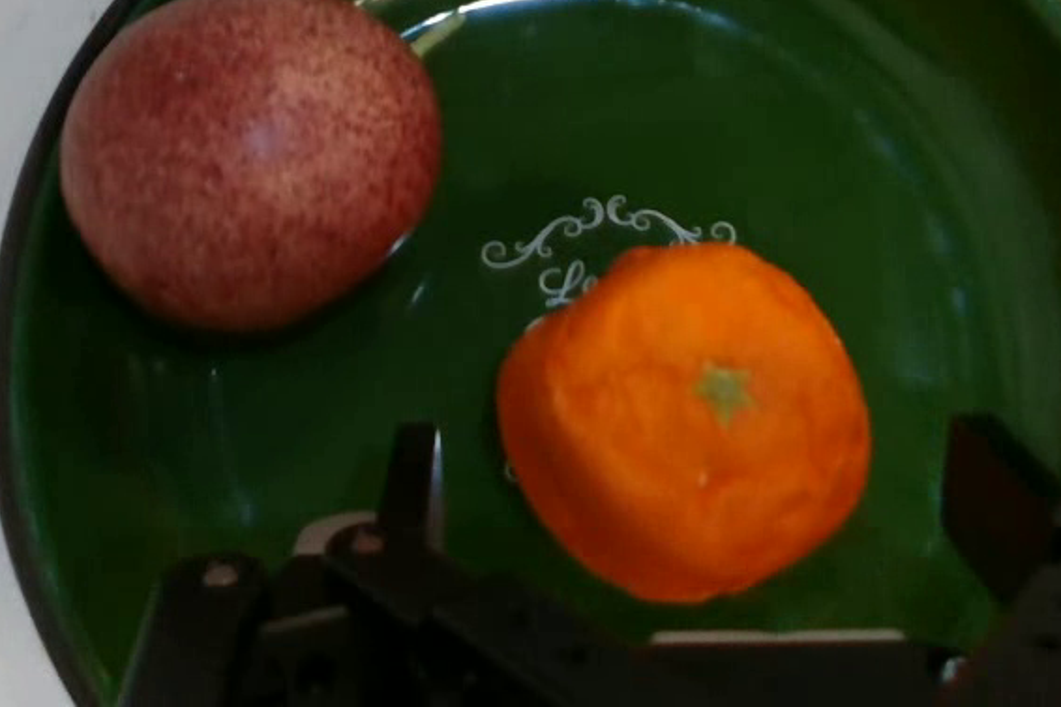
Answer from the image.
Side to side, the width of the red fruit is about 6.4 centimeters.
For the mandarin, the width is 6.5 centimeters.
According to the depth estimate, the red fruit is 18.1 centimeters from the camera.
